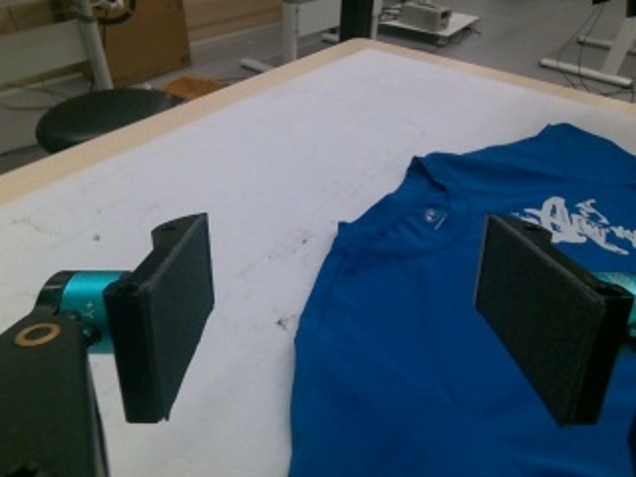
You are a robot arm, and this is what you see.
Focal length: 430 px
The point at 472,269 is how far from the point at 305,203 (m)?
0.137 metres
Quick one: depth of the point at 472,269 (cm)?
29.7 centimetres
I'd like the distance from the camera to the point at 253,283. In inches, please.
11.1 inches
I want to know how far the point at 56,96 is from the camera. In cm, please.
203.6 centimetres
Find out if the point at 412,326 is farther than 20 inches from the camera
nope
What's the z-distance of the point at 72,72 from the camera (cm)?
216.2 centimetres
